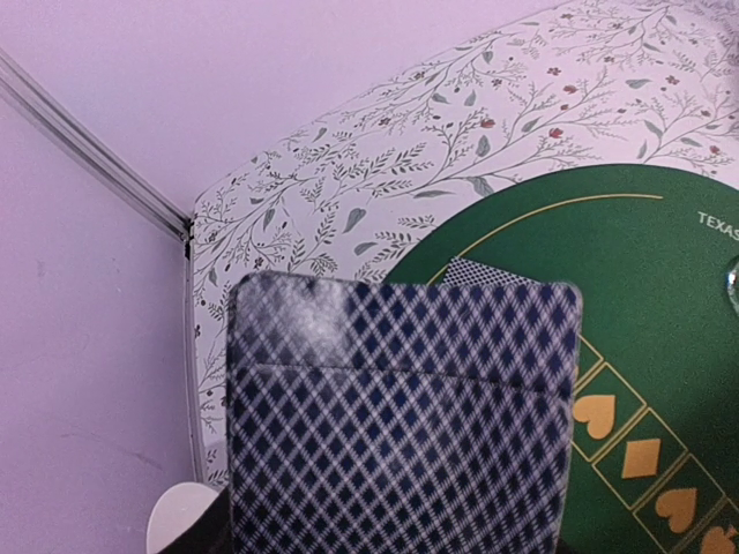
### How far from the spot at pixel [659, 21] is the spot at pixel [539, 141] (millimetres)? No need to be exact. Number only.
310

### Estimate the distance between the camera and the spot at pixel [539, 141]. Use millimetres. No need to be exact. Number only.
342

### Could you tell me how far apart the spot at pixel [534, 84] and the spot at pixel [485, 152] really are (millimetres)? No need to be exact. Number only.
119

### What's the distance from my viewpoint to the spot at pixel [103, 353] (millimetres)? No need to be exact. Number only.
344

